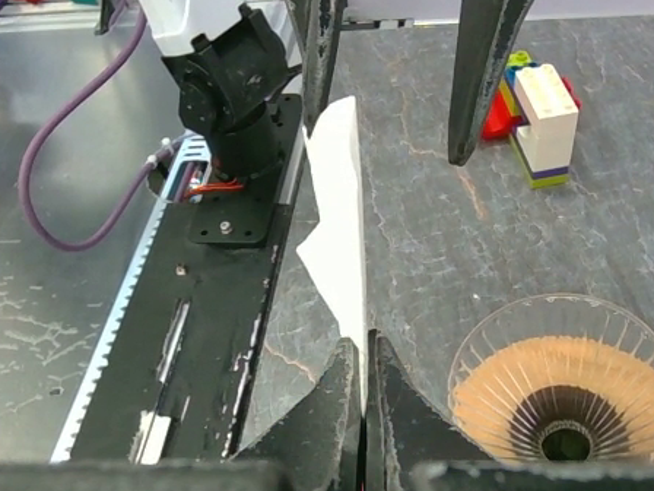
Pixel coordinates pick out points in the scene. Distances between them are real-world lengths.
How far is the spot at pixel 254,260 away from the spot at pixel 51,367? 7.0 inches
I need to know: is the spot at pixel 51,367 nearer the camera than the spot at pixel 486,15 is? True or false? false
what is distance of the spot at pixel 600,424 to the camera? 12.1 inches
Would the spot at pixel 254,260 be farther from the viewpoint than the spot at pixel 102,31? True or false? false
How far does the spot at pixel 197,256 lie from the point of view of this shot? 21.6 inches
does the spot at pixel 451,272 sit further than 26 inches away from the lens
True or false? false
